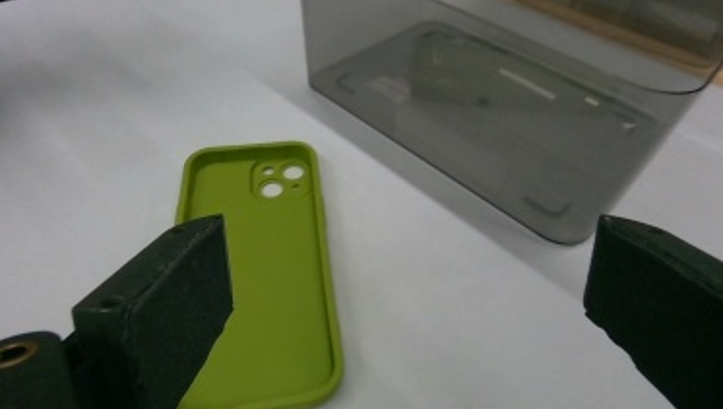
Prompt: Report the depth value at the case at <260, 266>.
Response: 21.1 cm

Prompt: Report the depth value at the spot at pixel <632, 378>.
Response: 18.0 cm

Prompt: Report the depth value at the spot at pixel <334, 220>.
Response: 23.5 cm

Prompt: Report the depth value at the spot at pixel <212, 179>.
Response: 24.8 cm

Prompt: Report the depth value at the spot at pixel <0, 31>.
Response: 36.0 cm

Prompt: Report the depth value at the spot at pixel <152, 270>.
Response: 7.0 cm

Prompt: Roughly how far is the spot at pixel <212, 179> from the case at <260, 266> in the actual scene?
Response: 6.9 cm

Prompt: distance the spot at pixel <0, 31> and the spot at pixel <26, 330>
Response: 30.7 cm

